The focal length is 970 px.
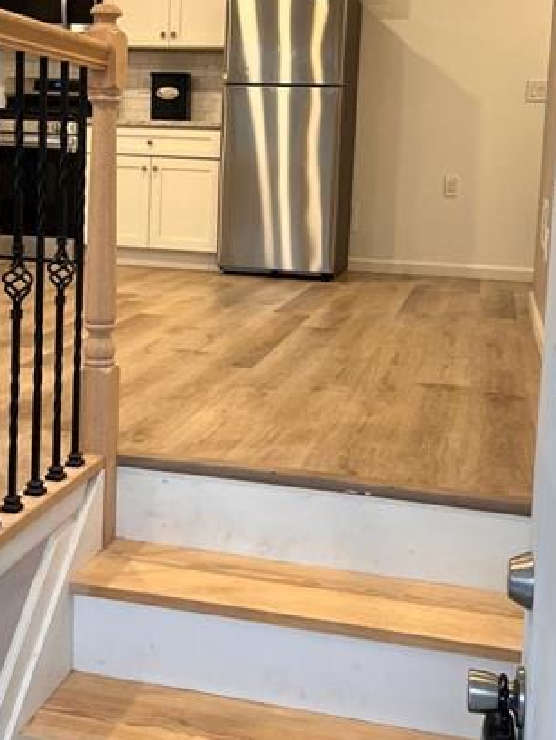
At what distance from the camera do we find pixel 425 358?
3.40 meters

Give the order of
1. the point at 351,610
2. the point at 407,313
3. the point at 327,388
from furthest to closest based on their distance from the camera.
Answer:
1. the point at 407,313
2. the point at 327,388
3. the point at 351,610

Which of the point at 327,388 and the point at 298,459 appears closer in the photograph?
the point at 298,459

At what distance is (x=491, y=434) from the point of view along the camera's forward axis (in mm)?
2479

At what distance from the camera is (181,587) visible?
198 cm

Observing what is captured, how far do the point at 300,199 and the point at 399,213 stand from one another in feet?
2.74

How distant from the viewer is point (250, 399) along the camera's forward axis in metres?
2.69

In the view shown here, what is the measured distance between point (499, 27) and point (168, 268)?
7.63 ft

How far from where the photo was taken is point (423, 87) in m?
5.52

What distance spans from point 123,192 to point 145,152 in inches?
10.5

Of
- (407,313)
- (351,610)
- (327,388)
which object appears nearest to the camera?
(351,610)

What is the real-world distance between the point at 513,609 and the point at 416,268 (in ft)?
13.1

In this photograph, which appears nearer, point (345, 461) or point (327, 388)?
point (345, 461)

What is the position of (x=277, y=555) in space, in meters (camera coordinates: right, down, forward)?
(0.00, 0.39, 2.13)

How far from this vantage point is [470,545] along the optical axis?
2038mm

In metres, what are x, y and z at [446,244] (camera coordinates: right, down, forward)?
(0.99, -0.74, 5.72)

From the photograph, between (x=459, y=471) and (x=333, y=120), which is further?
(x=333, y=120)

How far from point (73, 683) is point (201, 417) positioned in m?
0.72

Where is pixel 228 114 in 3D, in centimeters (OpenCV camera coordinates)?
(-27, -139, 516)

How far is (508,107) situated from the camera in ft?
17.9

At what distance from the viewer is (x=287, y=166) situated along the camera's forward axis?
5.13 metres

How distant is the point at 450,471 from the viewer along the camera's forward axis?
2.15 meters

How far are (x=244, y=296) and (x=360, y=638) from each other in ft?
9.57
